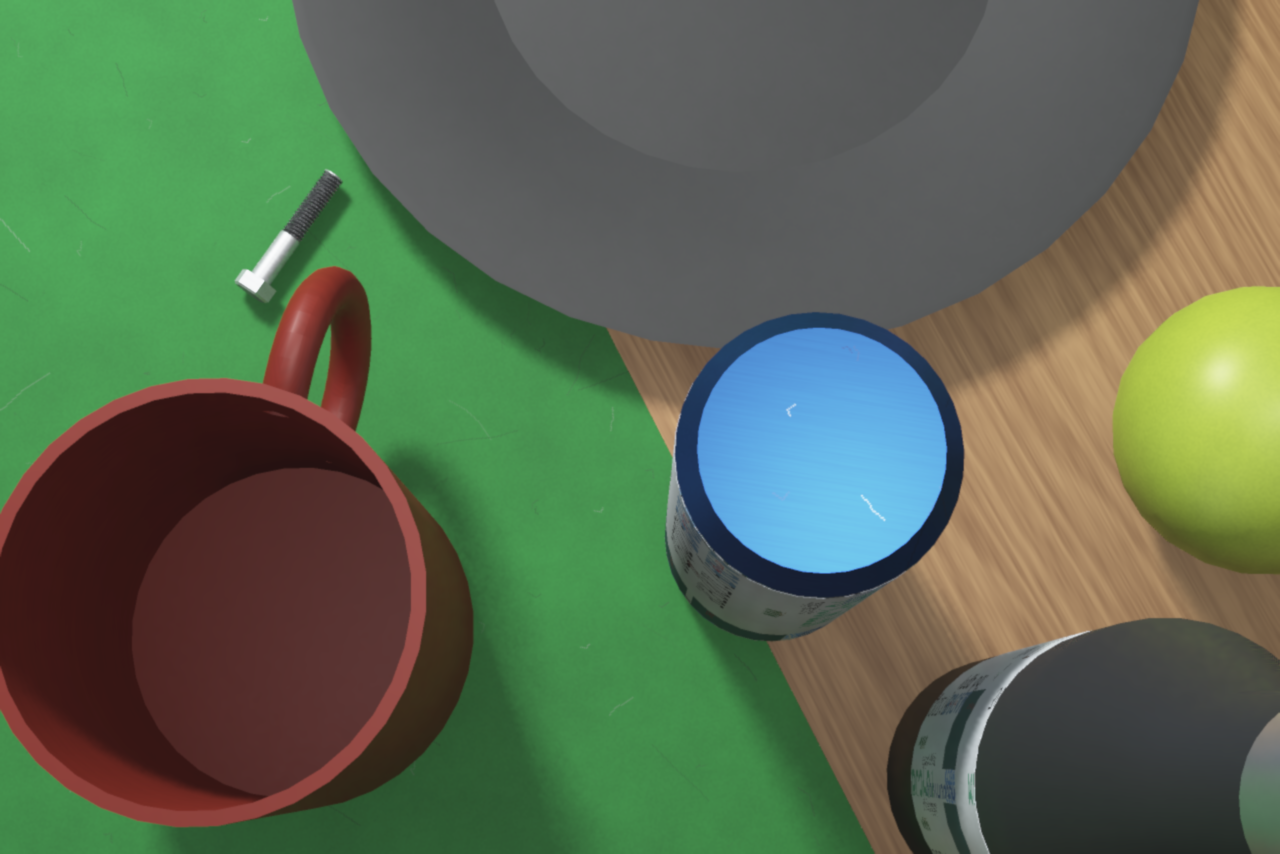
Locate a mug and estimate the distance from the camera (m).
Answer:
(230,592), 0.435 m

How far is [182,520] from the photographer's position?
439 millimetres

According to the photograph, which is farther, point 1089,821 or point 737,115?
point 737,115

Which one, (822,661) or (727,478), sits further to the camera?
(822,661)

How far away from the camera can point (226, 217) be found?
0.458 meters

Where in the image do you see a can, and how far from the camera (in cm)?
(808,473), 30.8 cm

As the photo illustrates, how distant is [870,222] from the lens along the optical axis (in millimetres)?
445

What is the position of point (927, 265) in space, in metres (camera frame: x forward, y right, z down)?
(0.438, 0.073, -0.041)

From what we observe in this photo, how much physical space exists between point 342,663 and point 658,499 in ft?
0.297

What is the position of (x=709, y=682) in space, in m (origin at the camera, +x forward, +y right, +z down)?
(0.435, 0.018, 0.065)

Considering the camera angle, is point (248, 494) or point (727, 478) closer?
point (727, 478)

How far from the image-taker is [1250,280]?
45.4 cm

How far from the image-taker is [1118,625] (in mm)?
299

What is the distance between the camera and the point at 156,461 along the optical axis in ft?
1.277

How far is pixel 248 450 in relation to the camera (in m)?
0.412

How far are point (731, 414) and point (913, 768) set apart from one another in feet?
0.393

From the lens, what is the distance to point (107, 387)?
1.474 ft

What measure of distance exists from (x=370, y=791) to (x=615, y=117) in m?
0.186

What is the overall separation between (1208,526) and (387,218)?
0.223 meters
